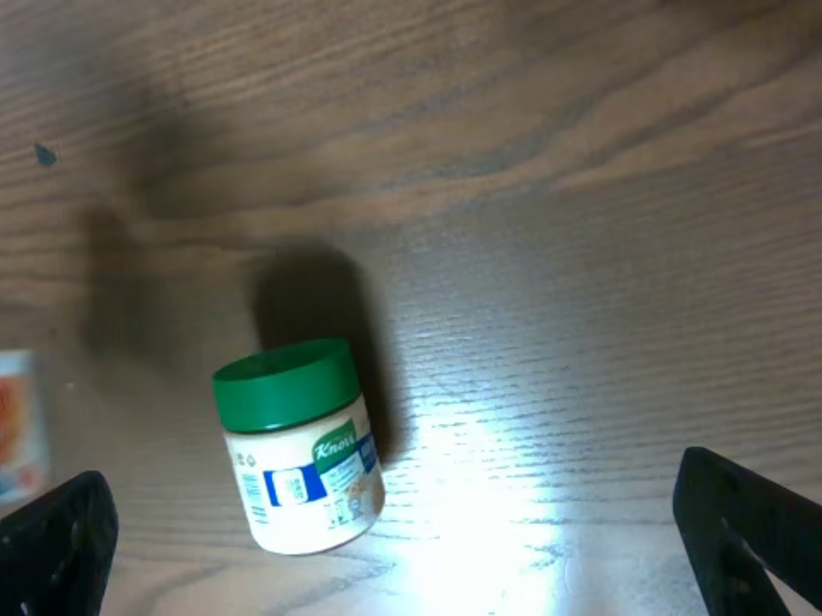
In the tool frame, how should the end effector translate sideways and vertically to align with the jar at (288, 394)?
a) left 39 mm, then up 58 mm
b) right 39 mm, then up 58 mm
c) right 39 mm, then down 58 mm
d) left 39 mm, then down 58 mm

d

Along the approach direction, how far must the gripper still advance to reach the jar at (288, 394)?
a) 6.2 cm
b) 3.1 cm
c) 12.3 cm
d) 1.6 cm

c

